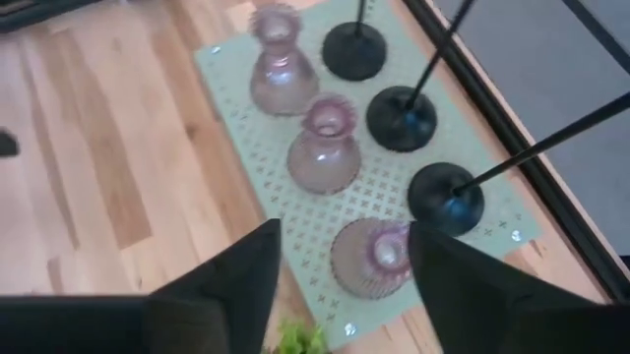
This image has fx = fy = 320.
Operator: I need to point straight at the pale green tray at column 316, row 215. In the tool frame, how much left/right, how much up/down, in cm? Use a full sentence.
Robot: In the gripper's own frame, pointing the fingers straight at the pale green tray at column 316, row 215 calls for a shift of 1.0cm left and 7.5cm down.
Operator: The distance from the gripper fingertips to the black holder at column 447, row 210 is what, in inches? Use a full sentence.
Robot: The straight-line distance between the gripper tips and the black holder at column 447, row 210 is 7.8in.
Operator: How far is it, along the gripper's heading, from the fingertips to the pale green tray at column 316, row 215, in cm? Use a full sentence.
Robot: The remaining forward travel before the fingers are even with the pale green tray at column 316, row 215 is 16.4cm.
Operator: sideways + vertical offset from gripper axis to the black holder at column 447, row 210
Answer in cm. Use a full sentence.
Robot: The alignment correction needed for the black holder at column 447, row 210 in the end effector's frame is 10.3cm right and 6.7cm down.
